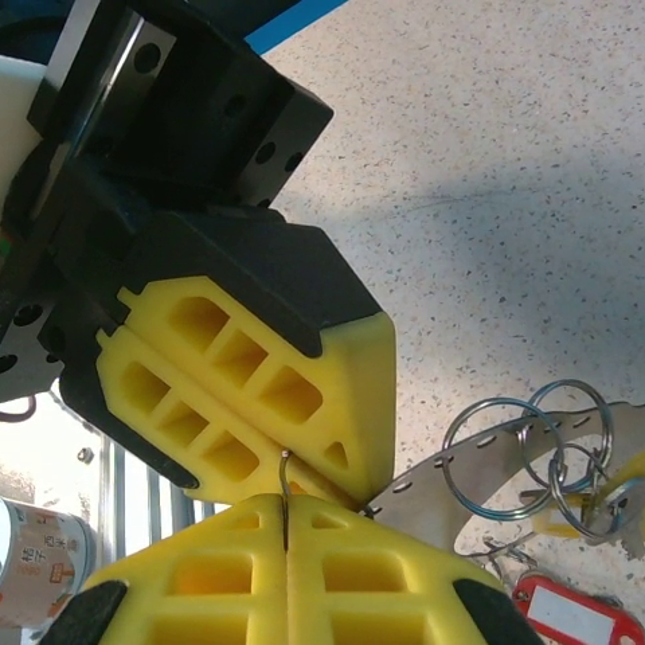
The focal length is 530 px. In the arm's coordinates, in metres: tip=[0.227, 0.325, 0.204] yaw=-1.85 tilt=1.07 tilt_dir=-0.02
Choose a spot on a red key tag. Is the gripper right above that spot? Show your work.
Red key tag: at (563, 614)
Where the gripper would land: (471, 599)
Gap right in the image ≈ 0.036 m
Gap up in the image ≈ -0.007 m
Image right, in the arm's axes = (cos(yaw), sin(yaw)) = (cos(-1.85), sin(-1.85)) = (-0.276, -0.961)
Image up, in the arm's axes = (-sin(yaw), cos(yaw)) = (0.961, -0.276)
Move = gap right × image right + gap up × image up = 0.036 × (-0.276, -0.961) + (-0.007) × (0.961, -0.276) = (-0.017, -0.033) m
New position = tip + move = (0.227, 0.325) + (-0.017, -0.033) = (0.210, 0.292) m
Distance to move = √((-0.017)² + (-0.033)²) = 0.037 m
Lined up (within 0.02 m)? 0.037 ≥ 0.02, so no
